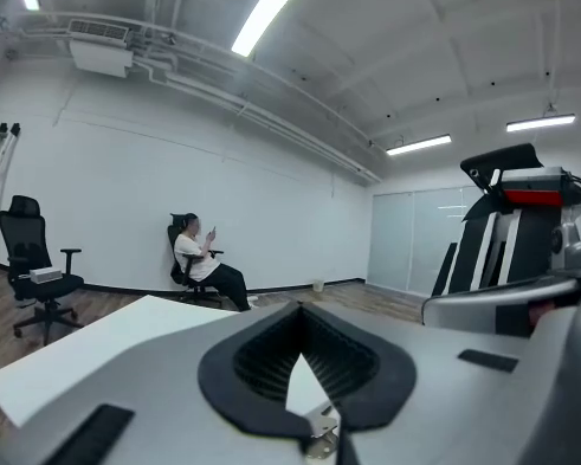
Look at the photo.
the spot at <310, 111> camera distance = 2.7 meters
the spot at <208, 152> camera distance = 2.4 meters
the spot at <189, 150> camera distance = 2.2 meters
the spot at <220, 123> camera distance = 2.4 meters
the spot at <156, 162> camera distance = 1.9 meters
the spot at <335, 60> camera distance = 2.0 meters
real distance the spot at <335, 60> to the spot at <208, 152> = 2.4 meters
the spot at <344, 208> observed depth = 4.2 meters
